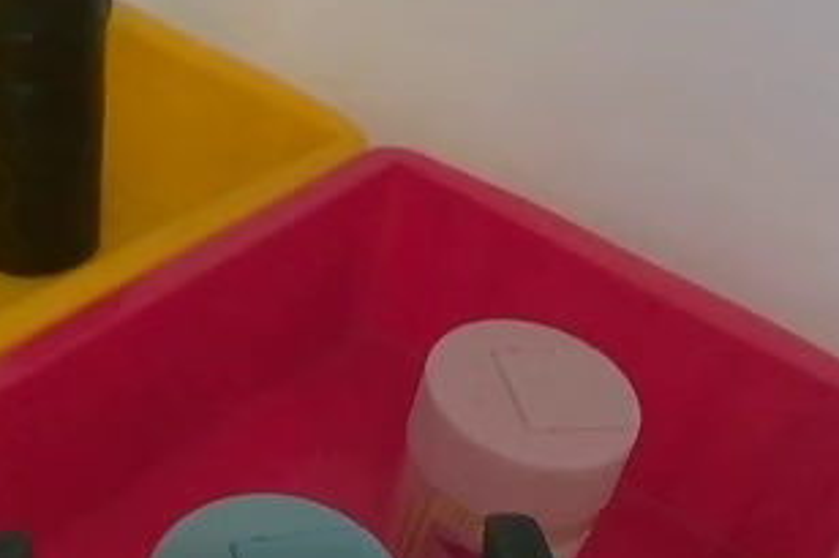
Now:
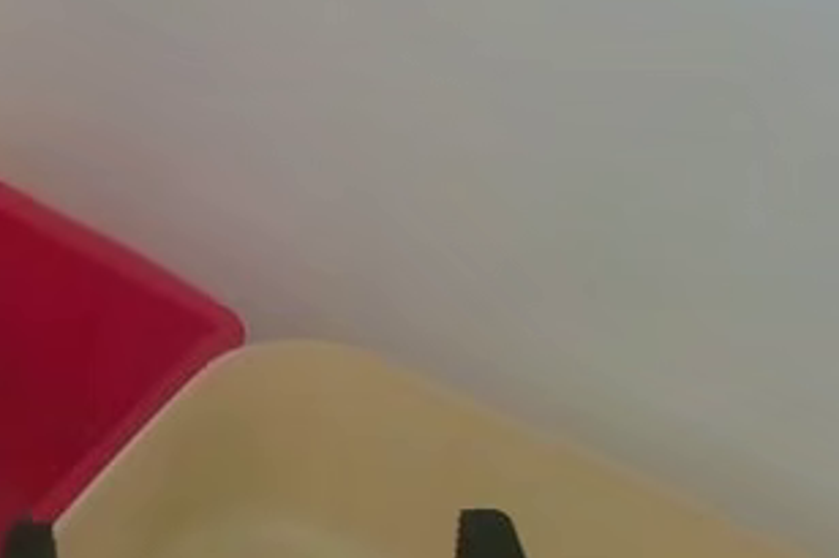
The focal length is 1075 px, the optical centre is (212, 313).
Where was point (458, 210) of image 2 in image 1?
out of view
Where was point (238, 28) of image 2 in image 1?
out of view
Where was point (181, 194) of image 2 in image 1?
[791, 241]
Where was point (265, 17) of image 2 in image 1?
out of view
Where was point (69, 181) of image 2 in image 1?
[633, 222]
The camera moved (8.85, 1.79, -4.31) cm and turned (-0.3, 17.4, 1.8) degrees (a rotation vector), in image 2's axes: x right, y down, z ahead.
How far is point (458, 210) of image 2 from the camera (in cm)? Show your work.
In image 1: out of view, so can't triangulate
Estimated depth ~ 38.1 cm
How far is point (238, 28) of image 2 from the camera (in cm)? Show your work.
In image 1: out of view, so can't triangulate
Estimated depth ~ 38.9 cm
